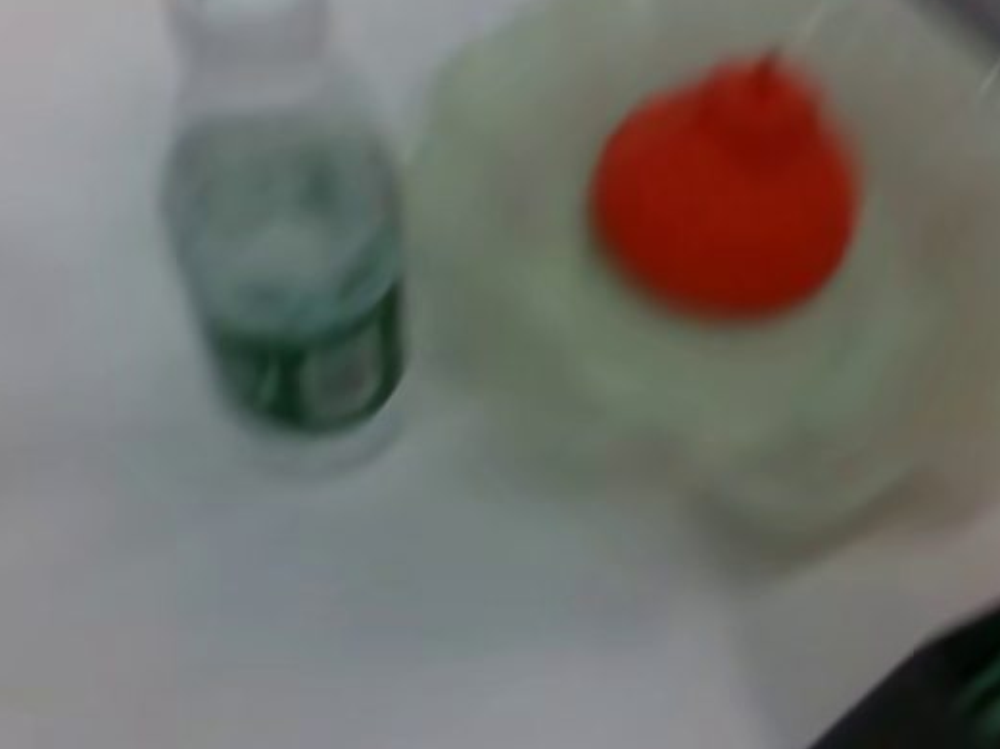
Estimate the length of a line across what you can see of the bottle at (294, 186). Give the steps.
Actual span ≈ 5.7 cm
Edge pixels: (165, 195), (396, 179)
Apparent span = √((396 − 165)² + (195 − 179)²) = 232 px
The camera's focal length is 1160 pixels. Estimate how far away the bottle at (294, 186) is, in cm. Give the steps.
Distance from the camera = focal length × actual span / apparent span = 1160 × 5.7 / 232 = 28.5 cm
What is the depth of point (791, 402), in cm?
37.0
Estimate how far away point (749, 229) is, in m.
0.36
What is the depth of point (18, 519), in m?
0.35
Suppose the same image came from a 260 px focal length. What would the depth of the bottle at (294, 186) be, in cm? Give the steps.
Distance from the camera = focal length × actual span / apparent span = 260 × 5.7 / 232 = 6.4 cm
